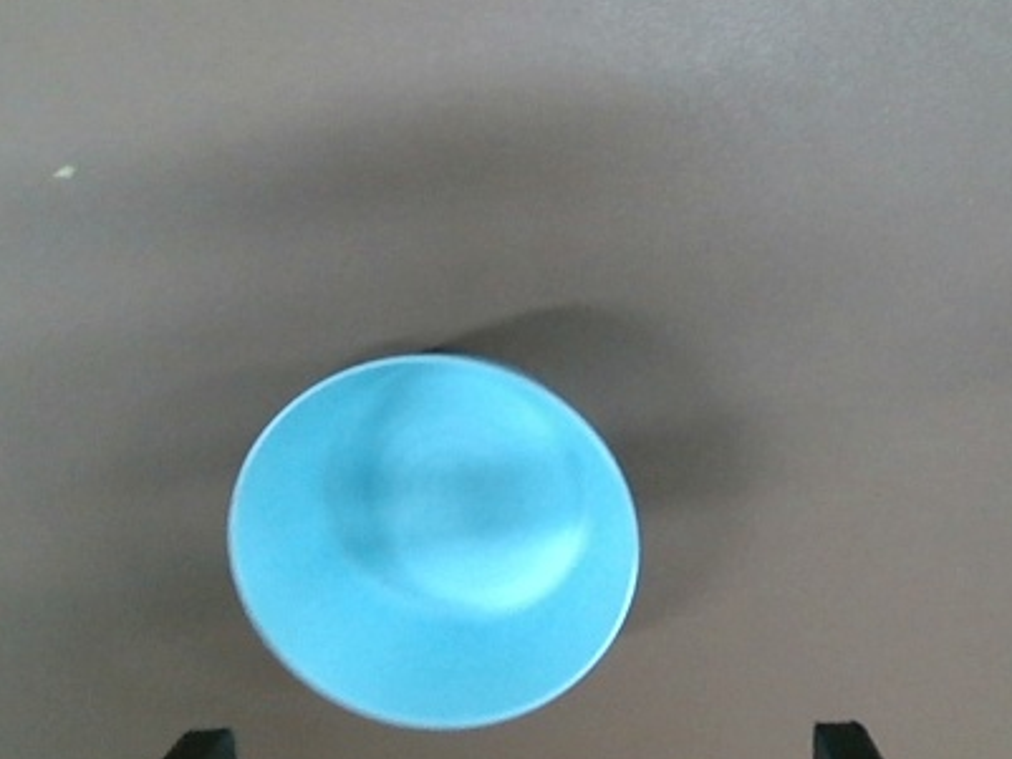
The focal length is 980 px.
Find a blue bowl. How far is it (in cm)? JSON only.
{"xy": [437, 548], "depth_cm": 33.4}
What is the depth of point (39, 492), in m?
0.329
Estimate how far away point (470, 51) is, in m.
0.287
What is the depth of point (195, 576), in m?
0.338
